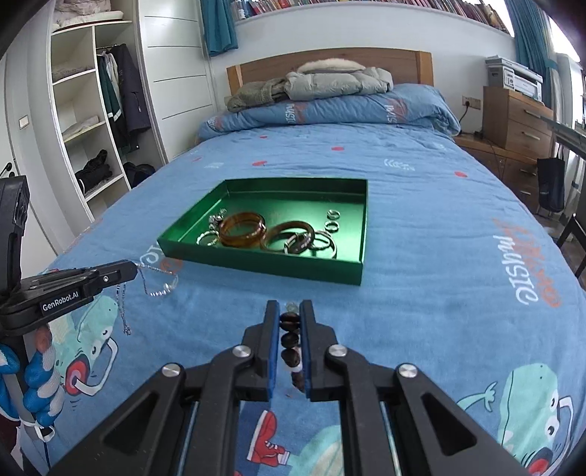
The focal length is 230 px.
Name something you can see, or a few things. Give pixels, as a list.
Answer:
- silver pearl necklace (157,277)
- brown beaded bracelet (289,339)
- wooden dresser (518,120)

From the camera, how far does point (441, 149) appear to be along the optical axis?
2.242ft

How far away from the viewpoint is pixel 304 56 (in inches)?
51.20

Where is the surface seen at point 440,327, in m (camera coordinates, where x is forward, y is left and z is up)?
(0.182, -0.148, -0.088)

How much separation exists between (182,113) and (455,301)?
6.221 ft

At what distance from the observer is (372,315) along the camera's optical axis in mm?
211

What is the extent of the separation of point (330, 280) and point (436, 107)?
1.23 m

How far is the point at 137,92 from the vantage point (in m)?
1.02

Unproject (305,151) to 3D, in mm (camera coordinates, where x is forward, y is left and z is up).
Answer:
(699, -41, 276)

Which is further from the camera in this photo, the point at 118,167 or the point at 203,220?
the point at 118,167

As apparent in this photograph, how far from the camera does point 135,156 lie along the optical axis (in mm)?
1394

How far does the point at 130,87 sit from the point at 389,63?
1.73 meters

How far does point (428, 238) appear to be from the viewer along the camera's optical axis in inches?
11.49

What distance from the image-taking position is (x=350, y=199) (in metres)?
0.40

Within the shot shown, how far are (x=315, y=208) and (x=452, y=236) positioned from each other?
0.23 meters

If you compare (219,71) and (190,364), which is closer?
(190,364)

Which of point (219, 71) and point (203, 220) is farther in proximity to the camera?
point (219, 71)

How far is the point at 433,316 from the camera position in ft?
0.64
